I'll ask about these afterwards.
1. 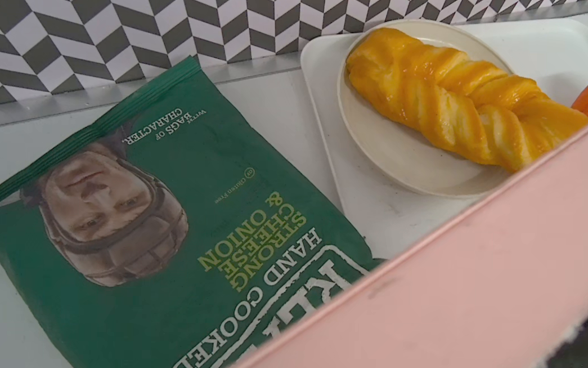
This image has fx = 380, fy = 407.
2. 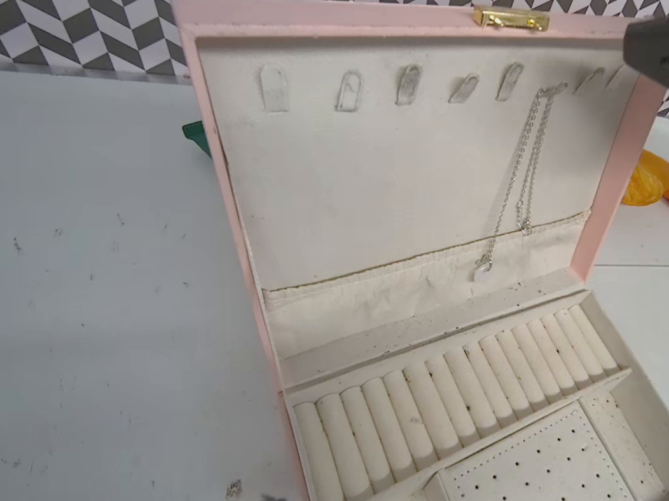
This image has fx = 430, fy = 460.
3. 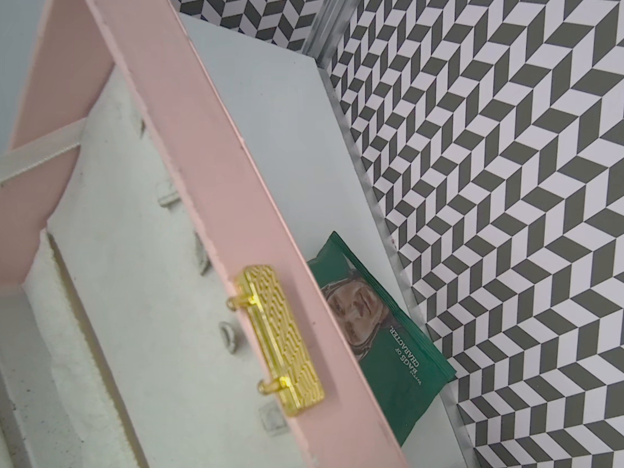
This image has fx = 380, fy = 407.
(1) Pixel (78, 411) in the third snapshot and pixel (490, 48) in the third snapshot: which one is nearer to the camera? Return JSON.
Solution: {"value": "pixel (78, 411) in the third snapshot"}
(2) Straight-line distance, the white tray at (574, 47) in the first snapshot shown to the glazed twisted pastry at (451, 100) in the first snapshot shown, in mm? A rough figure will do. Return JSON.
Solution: {"value_mm": 270}
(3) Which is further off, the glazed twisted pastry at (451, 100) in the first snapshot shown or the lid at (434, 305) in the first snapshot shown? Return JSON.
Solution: {"value": "glazed twisted pastry"}
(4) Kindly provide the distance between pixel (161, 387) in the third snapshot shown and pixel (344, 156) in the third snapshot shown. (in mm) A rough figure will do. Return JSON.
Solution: {"value_mm": 457}
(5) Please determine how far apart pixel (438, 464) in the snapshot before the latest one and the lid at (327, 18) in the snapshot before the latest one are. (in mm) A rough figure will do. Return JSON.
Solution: {"value_mm": 231}
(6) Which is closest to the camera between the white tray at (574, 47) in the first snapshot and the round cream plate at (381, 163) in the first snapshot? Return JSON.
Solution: {"value": "round cream plate"}
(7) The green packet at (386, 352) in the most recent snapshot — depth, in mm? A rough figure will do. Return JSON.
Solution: {"value_mm": 397}
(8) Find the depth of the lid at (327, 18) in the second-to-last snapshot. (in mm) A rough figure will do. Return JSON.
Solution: {"value_mm": 169}
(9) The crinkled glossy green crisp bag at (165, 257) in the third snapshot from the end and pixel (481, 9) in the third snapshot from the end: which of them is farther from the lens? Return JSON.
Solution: {"value": "pixel (481, 9) in the third snapshot from the end"}
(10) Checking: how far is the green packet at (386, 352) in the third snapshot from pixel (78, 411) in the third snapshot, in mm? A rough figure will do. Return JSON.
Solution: {"value_mm": 282}
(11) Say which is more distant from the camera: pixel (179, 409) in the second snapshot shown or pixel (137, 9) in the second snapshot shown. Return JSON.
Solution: {"value": "pixel (137, 9) in the second snapshot shown"}
